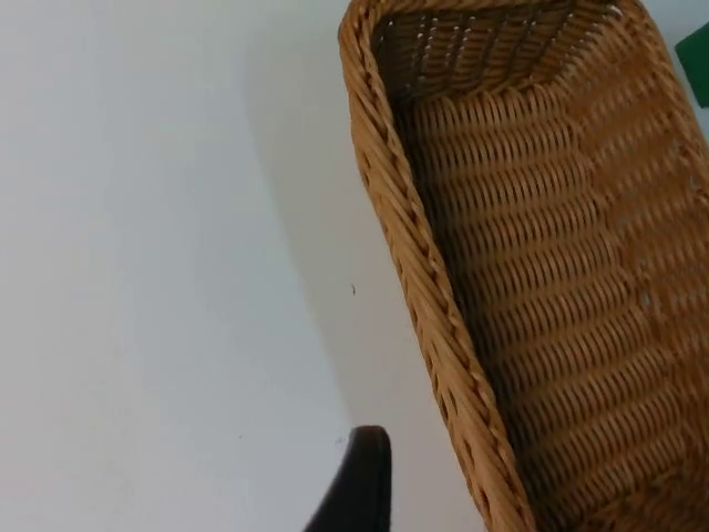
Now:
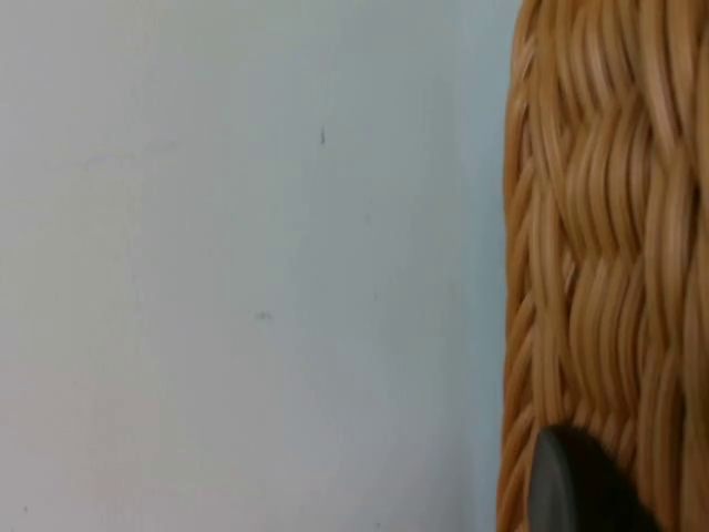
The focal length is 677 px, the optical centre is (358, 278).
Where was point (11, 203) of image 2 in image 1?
[165, 412]
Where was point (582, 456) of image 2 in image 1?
on the gripper
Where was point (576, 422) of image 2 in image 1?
moved
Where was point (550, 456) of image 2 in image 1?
on the gripper
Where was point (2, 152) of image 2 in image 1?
[152, 378]
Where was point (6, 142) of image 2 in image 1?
[153, 370]
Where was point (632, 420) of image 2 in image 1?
moved
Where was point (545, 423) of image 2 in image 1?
moved
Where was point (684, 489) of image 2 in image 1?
on the gripper
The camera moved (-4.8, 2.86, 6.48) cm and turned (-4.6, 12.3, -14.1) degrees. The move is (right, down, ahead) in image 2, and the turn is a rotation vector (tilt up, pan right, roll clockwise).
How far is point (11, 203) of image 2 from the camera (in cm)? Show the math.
In image 1: (165, 412)
Lens distortion: small
Corrected for the turn = (165, 412) rotated by (4.6, -12.3, 14.1) degrees = (-24, 293)
Parallax in y = 293 - 203 = 90 px
Pixels from centre = 293 - 278 = 15 px
Depth = (focal length · move down - pixels from centre · move ahead) / parallax = (677 · 2.86 - 15 · 6.48) / 90 = (1936.22 - 97.2) / 90 = 1839.02 / 90 = 20.4 cm
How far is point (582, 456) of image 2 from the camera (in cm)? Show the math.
In image 1: it moves with the camera, so can't triangulate
Depth by eye ≈ 10.2 cm
